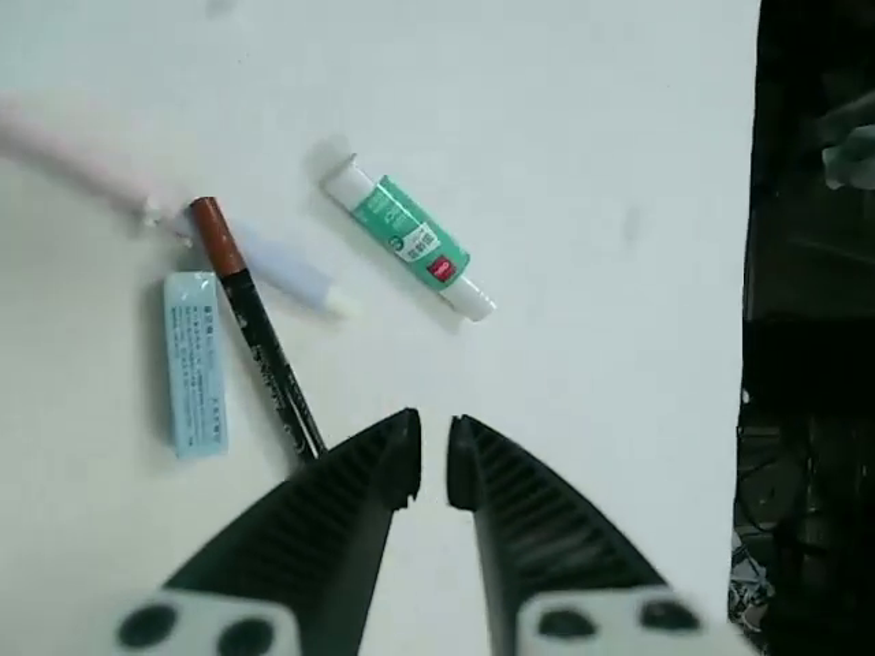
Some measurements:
(1) Would you mind estimating how wide the green-and-white glue stick near (408, 246) is?
Solution: approximately 0.022 m
(2) Between the item near (75, 149) and the item near (196, 361), how far is it?
Solution: approximately 0.079 m
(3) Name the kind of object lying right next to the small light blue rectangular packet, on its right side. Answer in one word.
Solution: Pen
(4) Guess the length of the green-and-white glue stick near (408, 246).
Solution: approximately 0.092 m
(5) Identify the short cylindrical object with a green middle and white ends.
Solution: It looks like a glue stick.
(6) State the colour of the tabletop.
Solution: White
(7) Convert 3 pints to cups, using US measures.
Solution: 6 cups
